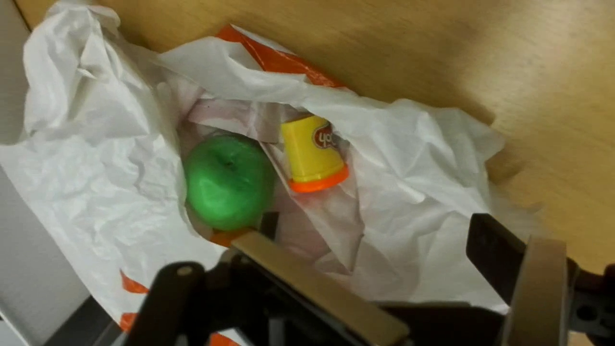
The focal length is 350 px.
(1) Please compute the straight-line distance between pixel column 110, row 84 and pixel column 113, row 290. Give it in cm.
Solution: Approx. 17.2 cm.
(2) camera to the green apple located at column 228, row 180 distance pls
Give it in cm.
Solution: Approx. 27.8 cm.
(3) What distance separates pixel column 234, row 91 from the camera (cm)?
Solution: Approx. 25.6 cm.
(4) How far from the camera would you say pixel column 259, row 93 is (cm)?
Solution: Approx. 25.3 cm.
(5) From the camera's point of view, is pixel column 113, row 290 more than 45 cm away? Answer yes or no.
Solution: No.
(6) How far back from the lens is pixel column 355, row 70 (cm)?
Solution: Approx. 27.3 cm.
